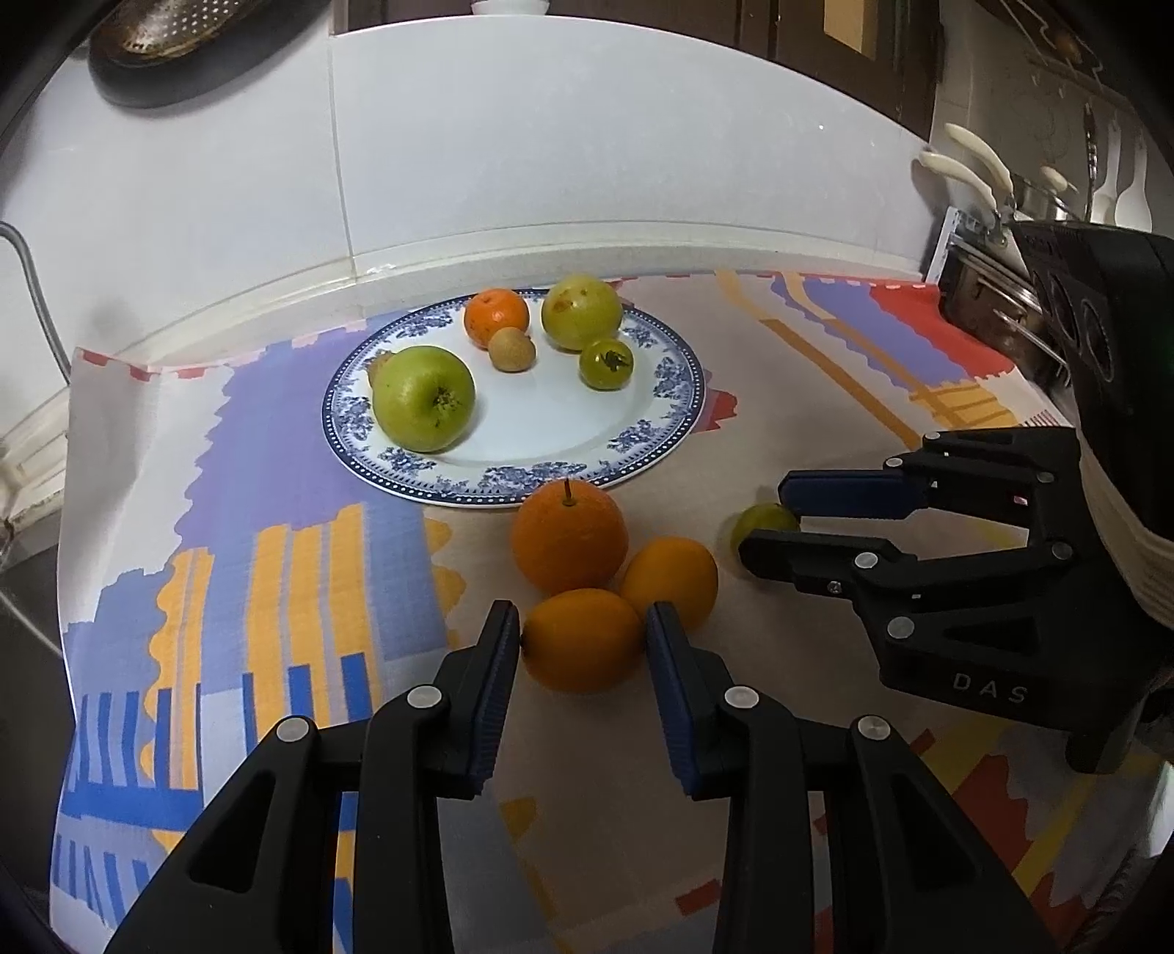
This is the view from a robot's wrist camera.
If you stood beside the camera facing the same way as the lens, which side is the patterned cloth at <294, 557> on, left or right?
left
Pulling the patterned cloth at <294, 557> to centre it in the picture: is the leading edge its right or left side?
right
